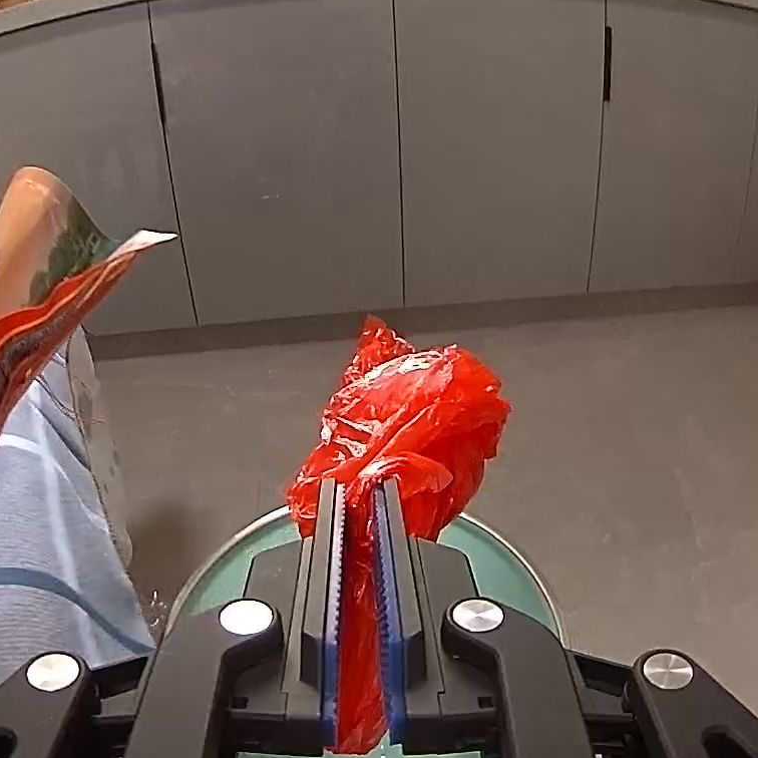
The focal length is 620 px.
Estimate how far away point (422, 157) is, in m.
1.109
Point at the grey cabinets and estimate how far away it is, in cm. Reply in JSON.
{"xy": [270, 148], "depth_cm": 108.1}
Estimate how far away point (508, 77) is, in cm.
103.5
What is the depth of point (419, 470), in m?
0.136
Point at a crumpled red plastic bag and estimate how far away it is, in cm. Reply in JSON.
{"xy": [410, 409], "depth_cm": 16.5}
